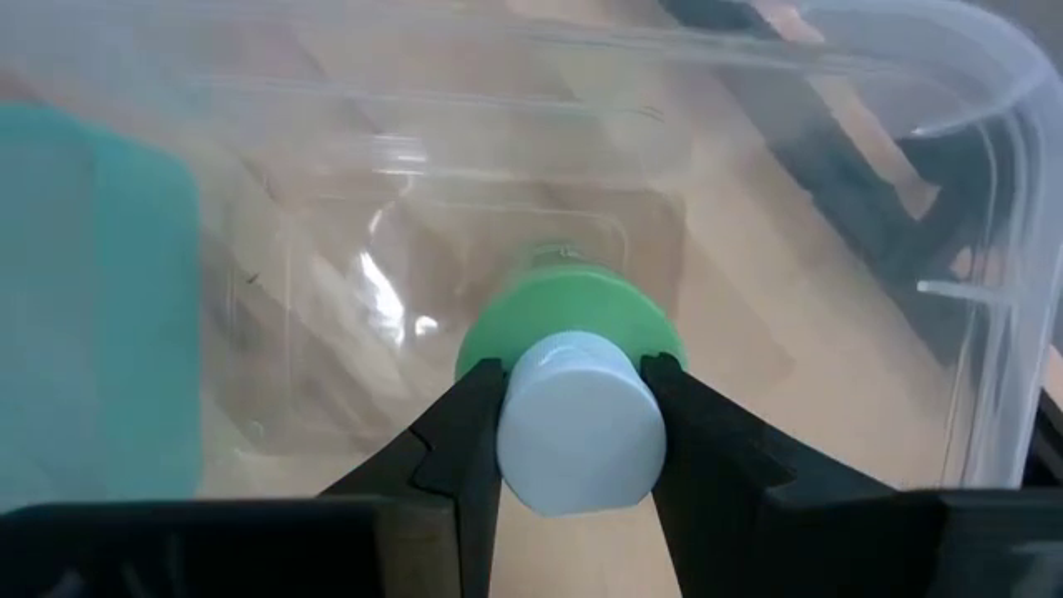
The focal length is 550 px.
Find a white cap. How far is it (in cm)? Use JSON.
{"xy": [582, 424], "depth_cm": 8.6}
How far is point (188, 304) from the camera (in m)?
0.25
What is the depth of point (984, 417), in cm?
25.2
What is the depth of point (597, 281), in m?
0.11
